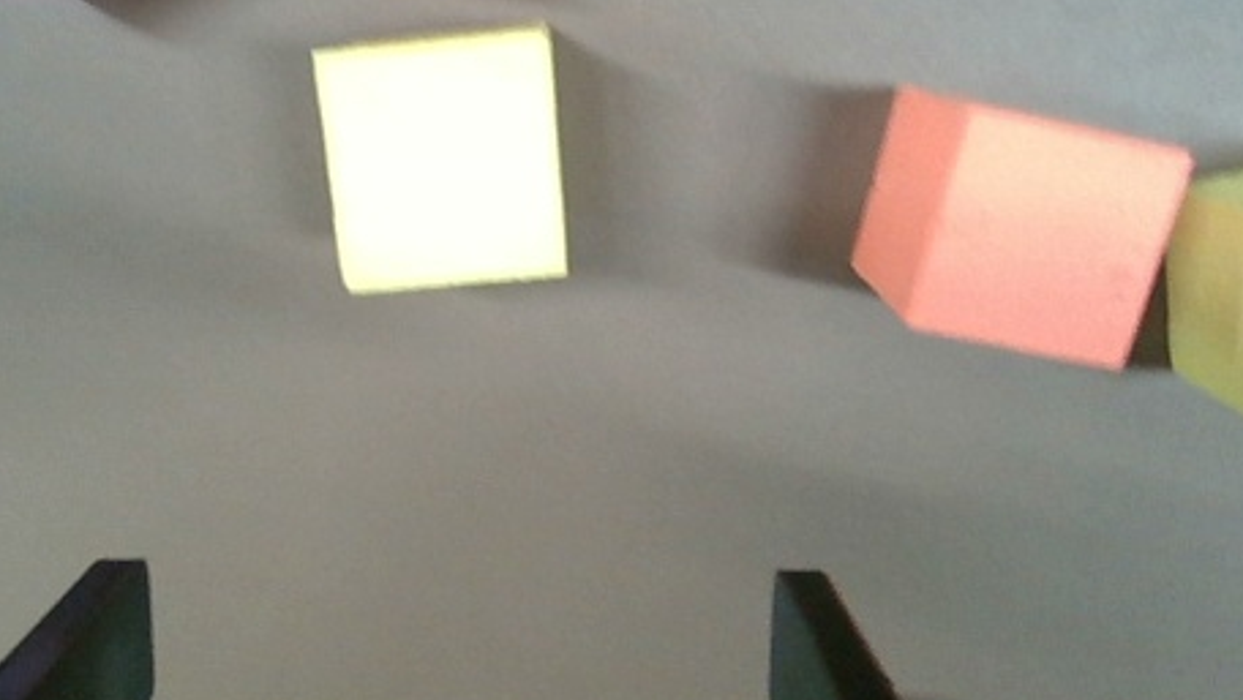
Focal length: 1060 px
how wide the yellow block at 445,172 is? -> I'd say 5.9cm.
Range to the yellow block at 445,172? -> Close to 27.4cm.
